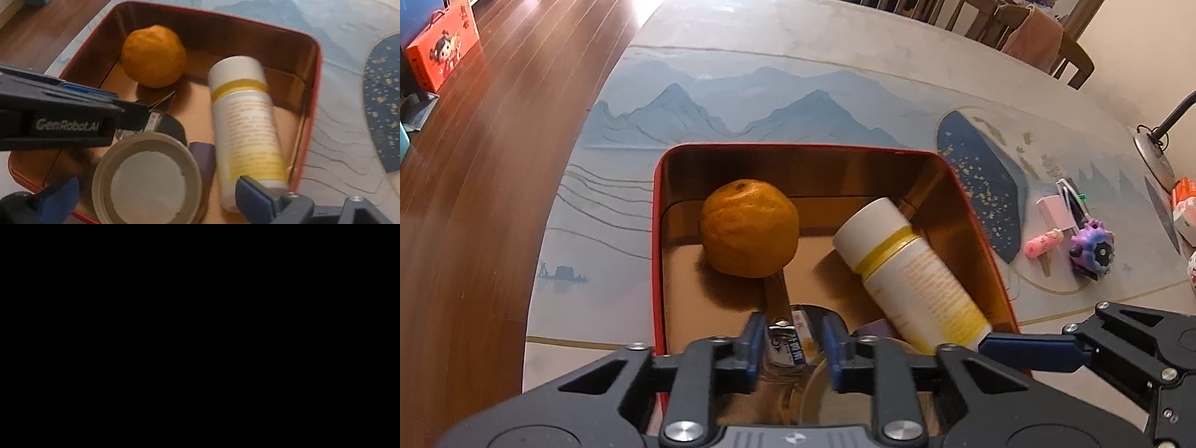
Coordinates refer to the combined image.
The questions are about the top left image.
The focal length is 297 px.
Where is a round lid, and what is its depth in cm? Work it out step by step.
Pixel: (147, 189)
Endpoints: (98, 163), (199, 210)
Size in pixels = √((199 - 98)² + (210 - 163)²) = 111 px
Physical size ≈ 7.5 cm
Distance from the camera = focal length · physical size / size in pixels = 297 · 7.5 / 111 = 20.1 cm
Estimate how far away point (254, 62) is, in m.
0.214
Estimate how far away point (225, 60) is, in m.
0.214
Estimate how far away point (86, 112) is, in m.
0.117
